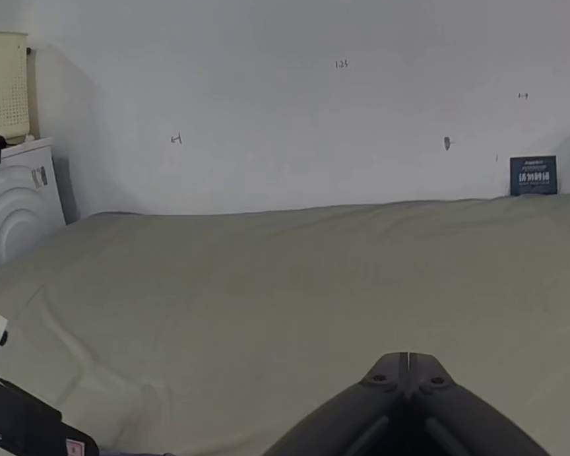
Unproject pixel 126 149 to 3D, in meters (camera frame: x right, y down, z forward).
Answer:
(-0.655, -0.292, 1.453)

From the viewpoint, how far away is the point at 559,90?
36.87 inches

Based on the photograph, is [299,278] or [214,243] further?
[214,243]

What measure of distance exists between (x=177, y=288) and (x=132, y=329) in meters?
0.152

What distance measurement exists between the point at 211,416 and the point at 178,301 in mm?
320

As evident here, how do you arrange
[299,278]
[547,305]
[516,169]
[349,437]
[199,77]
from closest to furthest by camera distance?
1. [349,437]
2. [547,305]
3. [299,278]
4. [516,169]
5. [199,77]

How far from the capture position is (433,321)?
0.521 m

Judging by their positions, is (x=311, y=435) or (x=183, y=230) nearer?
(x=311, y=435)

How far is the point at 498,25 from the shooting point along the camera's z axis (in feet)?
3.073

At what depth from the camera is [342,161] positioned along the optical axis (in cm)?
122.6

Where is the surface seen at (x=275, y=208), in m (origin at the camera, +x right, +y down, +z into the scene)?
(-0.035, -0.067, 1.345)

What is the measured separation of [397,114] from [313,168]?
334 mm

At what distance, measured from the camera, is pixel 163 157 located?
1.412 metres

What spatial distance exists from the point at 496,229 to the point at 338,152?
1.969 feet

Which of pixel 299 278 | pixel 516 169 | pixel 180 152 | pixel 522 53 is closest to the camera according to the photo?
pixel 299 278

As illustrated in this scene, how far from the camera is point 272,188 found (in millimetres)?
1323

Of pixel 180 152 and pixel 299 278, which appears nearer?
pixel 299 278

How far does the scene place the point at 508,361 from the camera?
1.304 feet

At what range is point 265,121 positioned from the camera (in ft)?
4.120

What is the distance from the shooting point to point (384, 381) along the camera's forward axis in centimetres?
9.1

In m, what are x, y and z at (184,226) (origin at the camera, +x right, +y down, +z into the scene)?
(-0.325, -0.002, 1.203)

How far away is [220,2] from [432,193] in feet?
3.294

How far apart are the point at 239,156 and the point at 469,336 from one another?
103.1 centimetres
